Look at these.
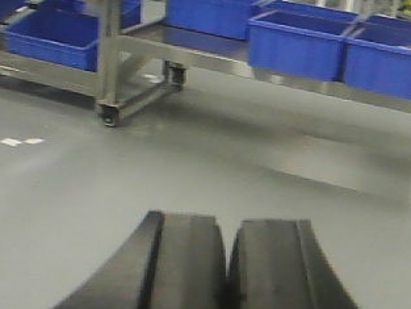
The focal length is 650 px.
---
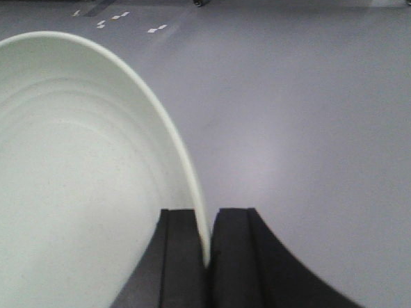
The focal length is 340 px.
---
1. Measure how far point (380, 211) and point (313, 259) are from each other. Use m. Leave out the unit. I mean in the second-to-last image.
2.20
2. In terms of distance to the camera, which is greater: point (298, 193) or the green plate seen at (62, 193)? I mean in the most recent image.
point (298, 193)
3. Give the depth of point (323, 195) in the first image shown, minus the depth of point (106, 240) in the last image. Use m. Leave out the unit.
2.11
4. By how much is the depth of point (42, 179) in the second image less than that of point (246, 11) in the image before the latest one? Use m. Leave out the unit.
2.38
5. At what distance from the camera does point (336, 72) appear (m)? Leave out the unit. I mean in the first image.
2.22
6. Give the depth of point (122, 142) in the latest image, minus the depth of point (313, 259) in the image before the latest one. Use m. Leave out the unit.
0.05
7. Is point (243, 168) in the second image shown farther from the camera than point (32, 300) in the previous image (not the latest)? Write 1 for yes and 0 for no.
0
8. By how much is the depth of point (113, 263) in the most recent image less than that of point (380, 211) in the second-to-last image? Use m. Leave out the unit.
2.06
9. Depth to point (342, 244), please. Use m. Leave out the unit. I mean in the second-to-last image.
2.07
